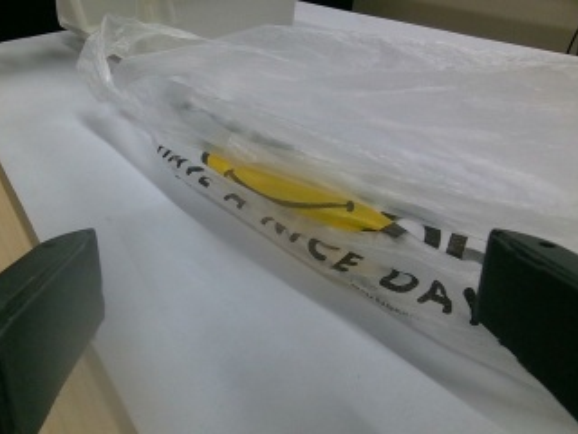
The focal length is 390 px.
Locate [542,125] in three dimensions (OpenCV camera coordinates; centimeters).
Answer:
(18.1, -6.6, 29.9)

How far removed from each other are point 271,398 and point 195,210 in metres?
0.118

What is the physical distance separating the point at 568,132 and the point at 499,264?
0.260 m

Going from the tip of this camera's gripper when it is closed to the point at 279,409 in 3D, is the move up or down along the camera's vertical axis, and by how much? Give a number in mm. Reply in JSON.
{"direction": "down", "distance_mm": 62}

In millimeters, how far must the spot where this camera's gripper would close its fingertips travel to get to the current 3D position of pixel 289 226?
68

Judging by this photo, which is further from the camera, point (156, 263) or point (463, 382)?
point (156, 263)

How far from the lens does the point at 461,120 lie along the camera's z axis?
0.305 metres

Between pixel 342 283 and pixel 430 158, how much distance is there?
0.125m

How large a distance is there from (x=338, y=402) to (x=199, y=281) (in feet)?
0.265

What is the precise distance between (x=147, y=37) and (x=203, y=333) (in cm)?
28.5

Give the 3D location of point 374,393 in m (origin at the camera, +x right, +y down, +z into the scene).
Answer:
(0.030, 0.063, 0.144)

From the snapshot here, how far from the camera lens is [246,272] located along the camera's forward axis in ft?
0.617

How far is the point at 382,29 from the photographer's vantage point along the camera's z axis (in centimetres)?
51.5

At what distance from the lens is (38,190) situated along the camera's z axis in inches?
9.42

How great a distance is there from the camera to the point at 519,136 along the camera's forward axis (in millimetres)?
286

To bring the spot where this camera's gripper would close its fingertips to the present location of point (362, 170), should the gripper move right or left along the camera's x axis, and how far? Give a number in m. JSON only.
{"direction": "right", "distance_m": 0.032}

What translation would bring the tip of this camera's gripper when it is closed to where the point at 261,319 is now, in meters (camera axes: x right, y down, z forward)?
(-0.010, 0.037, 0.055)

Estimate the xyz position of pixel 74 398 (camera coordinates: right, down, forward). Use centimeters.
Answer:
(-8.3, 7.1, 14.4)

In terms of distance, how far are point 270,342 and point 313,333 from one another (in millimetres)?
18

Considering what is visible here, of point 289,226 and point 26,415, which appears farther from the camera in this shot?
point 289,226

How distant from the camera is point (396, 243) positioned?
0.523 feet

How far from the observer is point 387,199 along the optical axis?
162 mm

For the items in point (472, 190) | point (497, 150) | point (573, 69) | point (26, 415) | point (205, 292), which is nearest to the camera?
point (26, 415)

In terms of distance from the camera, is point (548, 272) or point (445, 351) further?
point (445, 351)

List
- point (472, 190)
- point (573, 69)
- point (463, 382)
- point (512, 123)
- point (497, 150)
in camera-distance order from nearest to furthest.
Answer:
point (463, 382), point (472, 190), point (497, 150), point (512, 123), point (573, 69)

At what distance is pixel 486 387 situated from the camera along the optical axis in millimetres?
147

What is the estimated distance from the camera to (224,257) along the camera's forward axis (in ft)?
0.641
